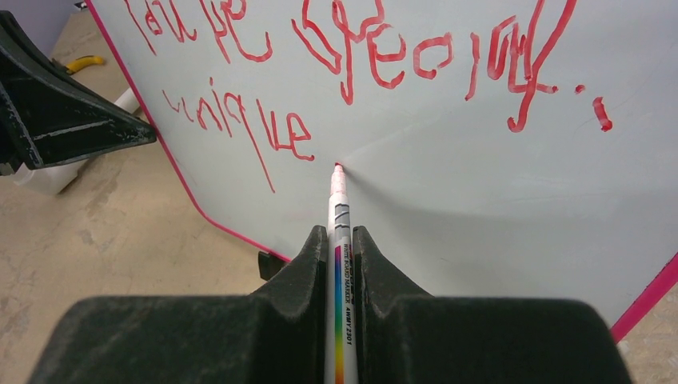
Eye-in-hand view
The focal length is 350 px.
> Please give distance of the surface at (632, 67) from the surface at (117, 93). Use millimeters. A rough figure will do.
approx. 628 millimetres
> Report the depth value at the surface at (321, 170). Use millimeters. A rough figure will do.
approx. 207 millimetres
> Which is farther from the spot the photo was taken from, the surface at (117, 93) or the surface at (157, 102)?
the surface at (117, 93)
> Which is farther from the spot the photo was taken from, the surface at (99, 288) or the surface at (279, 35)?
the surface at (99, 288)
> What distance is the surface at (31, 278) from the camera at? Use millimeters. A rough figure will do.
approx. 449 millimetres
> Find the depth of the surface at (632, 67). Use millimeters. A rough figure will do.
approx. 101 millimetres
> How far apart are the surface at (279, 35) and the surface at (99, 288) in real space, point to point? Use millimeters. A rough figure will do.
approx. 402 millimetres
